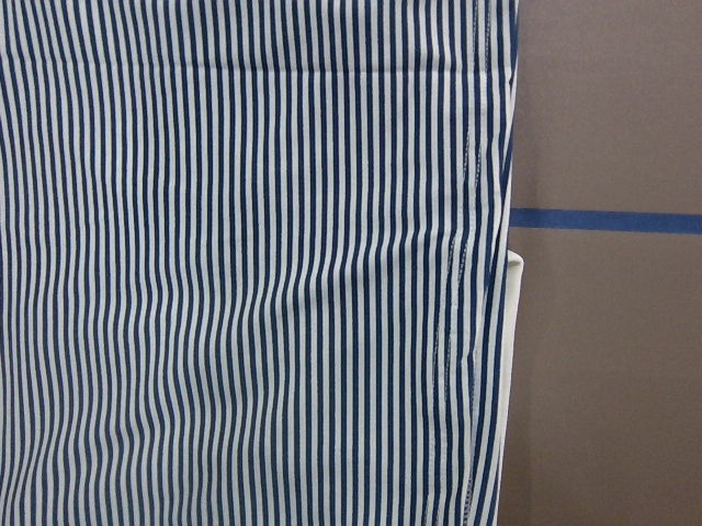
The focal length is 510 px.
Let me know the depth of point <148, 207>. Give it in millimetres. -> 285 millimetres
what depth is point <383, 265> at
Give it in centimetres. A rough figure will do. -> 27 centimetres
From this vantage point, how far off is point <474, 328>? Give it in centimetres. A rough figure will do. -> 27 centimetres
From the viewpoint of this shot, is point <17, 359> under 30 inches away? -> yes
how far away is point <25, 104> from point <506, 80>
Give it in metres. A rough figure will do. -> 0.26 metres
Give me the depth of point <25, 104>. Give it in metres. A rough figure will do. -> 0.29 metres
